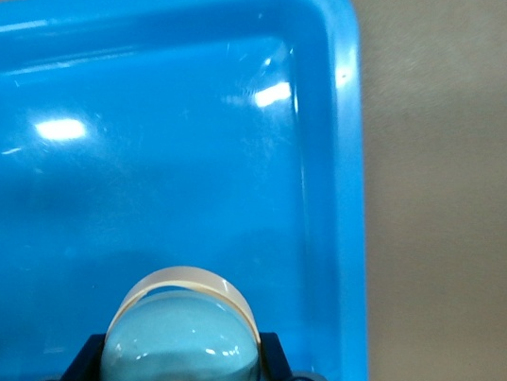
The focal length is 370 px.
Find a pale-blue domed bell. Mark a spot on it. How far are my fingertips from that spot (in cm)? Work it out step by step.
Where the fingertips would meet: pixel (182, 348), depth ~ 16.4 cm
Pale-blue domed bell: pixel (179, 366), depth ~ 11.6 cm
Forward = object depth - fingertip depth = 11.6 - 16.4 = -4.8 cm
Right of the fingertips ~ 0.2 cm
Down from the fingertips ~ -1.2 cm
Distance = sqrt(forward**2 + right**2 + down**2) = sqrt((-4.8)**2 + 0.2**2 + (-1.2)**2) = 5.0 cm
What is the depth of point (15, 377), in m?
0.25
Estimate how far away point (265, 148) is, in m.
0.20
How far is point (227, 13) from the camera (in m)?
0.17
